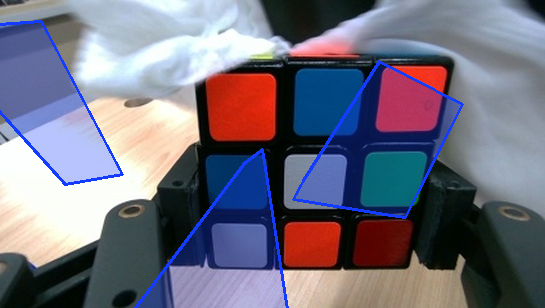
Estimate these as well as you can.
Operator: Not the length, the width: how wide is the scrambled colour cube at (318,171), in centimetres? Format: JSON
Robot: {"result_cm": 6.2}
